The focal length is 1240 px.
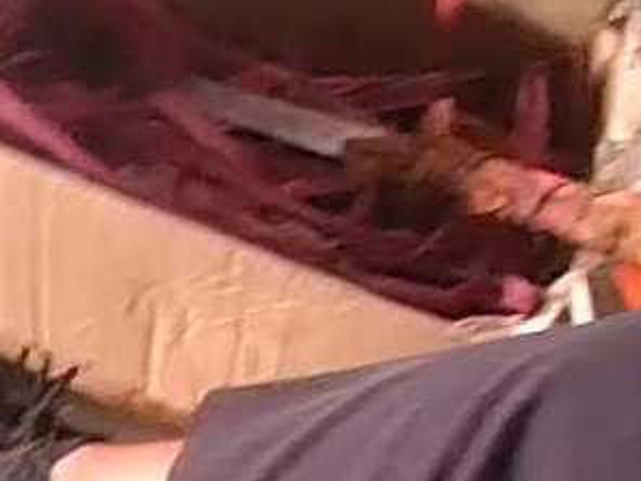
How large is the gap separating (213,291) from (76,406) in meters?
0.186

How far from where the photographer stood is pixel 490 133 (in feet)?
2.678

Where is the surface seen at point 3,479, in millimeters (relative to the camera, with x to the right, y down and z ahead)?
(-184, 139, 704)

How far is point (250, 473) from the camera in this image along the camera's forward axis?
564mm

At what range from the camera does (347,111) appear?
0.808m

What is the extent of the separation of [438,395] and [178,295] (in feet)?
0.626

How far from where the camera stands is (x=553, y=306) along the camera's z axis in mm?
621

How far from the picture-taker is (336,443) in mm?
523

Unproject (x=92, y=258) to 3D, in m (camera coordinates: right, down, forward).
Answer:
(-0.118, 0.009, 0.630)

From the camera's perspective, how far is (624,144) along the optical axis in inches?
27.47

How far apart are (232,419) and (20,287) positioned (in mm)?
152

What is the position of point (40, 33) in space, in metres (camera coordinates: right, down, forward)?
(-0.210, -0.155, 0.914)

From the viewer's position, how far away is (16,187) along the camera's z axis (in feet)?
2.038

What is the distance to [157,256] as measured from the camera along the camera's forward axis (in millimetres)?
608

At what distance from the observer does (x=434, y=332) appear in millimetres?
573
